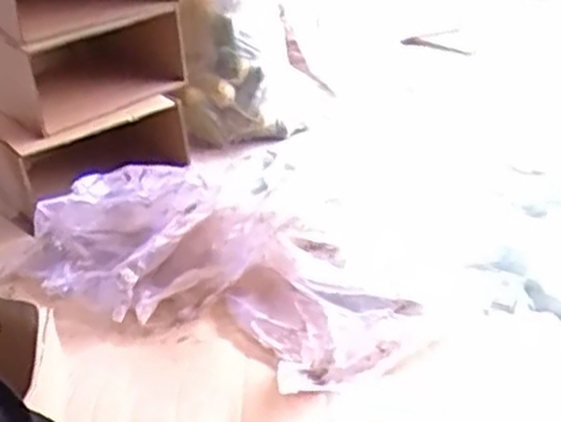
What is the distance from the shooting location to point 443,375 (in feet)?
3.56

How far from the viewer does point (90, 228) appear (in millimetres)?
1423

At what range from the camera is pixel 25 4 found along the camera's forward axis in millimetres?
1511

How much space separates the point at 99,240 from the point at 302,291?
0.41 m

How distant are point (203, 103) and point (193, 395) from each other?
0.99 metres

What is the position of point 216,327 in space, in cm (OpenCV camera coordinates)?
(-10.6, 19.3, 129.1)

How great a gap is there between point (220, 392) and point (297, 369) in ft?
0.38

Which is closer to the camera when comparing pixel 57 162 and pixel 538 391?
pixel 538 391

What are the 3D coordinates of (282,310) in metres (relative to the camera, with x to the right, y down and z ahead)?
(0.003, 0.156, 1.225)

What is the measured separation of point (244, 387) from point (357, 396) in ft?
0.52

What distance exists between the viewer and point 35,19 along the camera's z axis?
5.032 ft

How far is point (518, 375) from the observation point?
3.606 ft

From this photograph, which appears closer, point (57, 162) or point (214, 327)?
point (214, 327)

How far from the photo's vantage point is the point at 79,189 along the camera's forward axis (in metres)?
1.52

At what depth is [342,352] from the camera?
1115 mm

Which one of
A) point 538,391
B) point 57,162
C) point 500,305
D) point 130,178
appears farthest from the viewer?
point 57,162

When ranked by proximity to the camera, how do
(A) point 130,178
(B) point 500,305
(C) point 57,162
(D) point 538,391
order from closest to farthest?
(D) point 538,391 → (B) point 500,305 → (A) point 130,178 → (C) point 57,162

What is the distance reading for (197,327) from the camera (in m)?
1.26

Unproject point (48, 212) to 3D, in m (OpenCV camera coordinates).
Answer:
(-0.422, 0.002, 1.423)

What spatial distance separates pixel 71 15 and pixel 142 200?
1.431 ft

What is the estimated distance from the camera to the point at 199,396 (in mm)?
1108

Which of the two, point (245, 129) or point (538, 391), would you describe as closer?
point (538, 391)

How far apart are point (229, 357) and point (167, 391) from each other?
103mm
